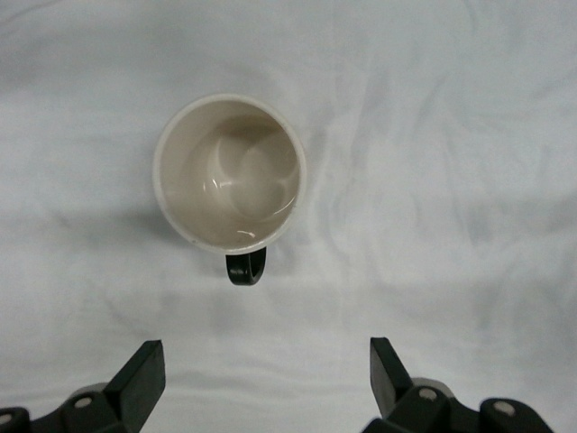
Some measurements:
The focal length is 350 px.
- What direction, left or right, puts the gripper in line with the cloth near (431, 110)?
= right
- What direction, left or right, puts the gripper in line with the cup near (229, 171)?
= left
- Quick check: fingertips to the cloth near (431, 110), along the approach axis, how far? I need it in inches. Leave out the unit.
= 5.0
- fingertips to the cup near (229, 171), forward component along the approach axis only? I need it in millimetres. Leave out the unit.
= 127
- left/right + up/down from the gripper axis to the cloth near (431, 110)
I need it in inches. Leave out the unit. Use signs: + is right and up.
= 4.9, 5.2
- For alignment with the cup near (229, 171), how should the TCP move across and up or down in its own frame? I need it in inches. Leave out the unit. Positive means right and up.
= -1.5, 3.3
